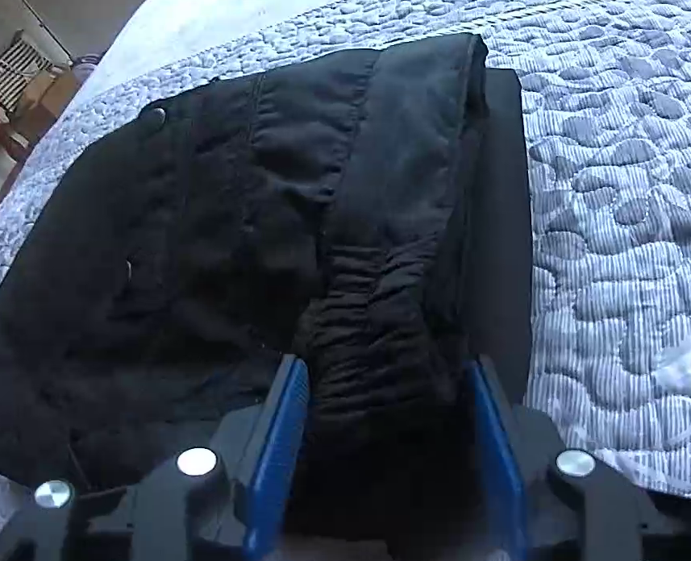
[request] what depth is point 167,138 at
[reply] 22.1 centimeters
[request] What's the z-distance of point 84,43 from the camera?
[reply] 244.2 centimeters
[request] Estimate the camera's range to the pants near 377,367.
[reply] 12.2 centimeters
[request] Which is farther away in this picture, point 186,374 or point 549,462?
[reply] Point 186,374
[request] What's the length of the vector from the pants near 377,367 to point 186,374?
[reply] 7.8 centimeters
[request] Pick the farther one: point 277,182 or point 184,223.
[reply] Point 184,223
[request] What is the true 3D distance from point 167,138 to point 184,223?
[reply] 6.0 centimeters
